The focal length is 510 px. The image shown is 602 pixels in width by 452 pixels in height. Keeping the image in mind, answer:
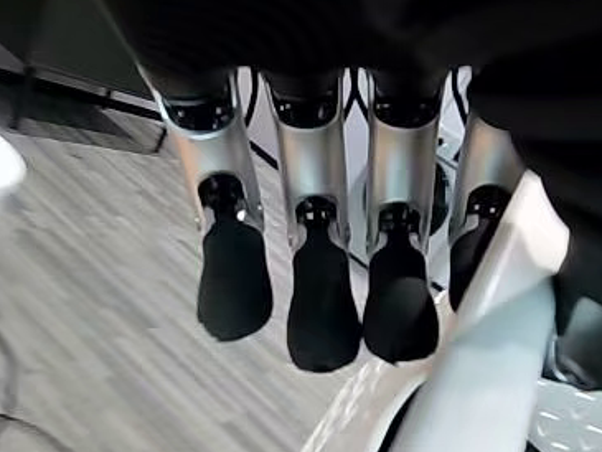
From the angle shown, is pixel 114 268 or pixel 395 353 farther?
pixel 114 268

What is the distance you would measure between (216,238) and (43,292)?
1158mm

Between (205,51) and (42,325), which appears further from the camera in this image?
(42,325)

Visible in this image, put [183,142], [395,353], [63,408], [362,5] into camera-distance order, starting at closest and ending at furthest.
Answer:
1. [362,5]
2. [395,353]
3. [183,142]
4. [63,408]

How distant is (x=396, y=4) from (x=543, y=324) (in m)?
0.062

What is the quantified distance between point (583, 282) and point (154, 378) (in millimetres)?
1113

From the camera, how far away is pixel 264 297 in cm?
11.9

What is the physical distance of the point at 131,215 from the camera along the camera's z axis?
159.8cm

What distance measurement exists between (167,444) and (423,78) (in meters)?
1.015

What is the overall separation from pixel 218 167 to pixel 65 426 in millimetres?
949

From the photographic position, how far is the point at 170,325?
4.122ft

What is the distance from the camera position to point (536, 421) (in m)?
0.184

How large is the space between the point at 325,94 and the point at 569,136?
57 millimetres

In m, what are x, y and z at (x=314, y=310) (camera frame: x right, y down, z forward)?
(0.003, 0.020, 0.117)

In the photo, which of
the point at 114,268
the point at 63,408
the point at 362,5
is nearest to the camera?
the point at 362,5

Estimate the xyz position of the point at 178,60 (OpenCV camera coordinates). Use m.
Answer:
(-0.019, -0.025, 0.087)

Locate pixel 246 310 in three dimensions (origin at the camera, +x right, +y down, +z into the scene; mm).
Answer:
(-12, 19, 115)

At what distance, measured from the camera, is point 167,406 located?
3.446 ft

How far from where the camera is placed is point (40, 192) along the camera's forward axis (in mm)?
1456

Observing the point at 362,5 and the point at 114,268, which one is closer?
the point at 362,5

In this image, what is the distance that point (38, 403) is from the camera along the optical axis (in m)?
0.933

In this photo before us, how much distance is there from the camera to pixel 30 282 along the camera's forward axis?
1161 millimetres

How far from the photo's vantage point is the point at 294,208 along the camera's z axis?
132 millimetres
